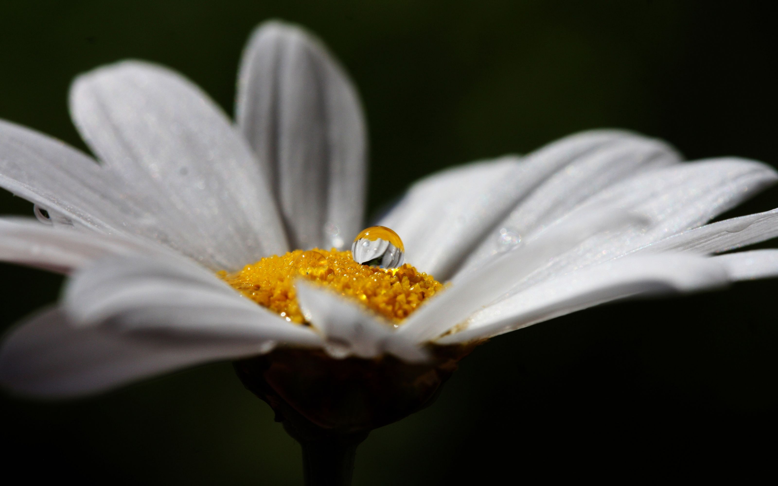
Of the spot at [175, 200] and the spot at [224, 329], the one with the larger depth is the spot at [175, 200].
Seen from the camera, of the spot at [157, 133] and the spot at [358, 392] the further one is the spot at [157, 133].
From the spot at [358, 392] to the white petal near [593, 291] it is 0.5in.
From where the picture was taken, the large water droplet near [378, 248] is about 2.5in away.
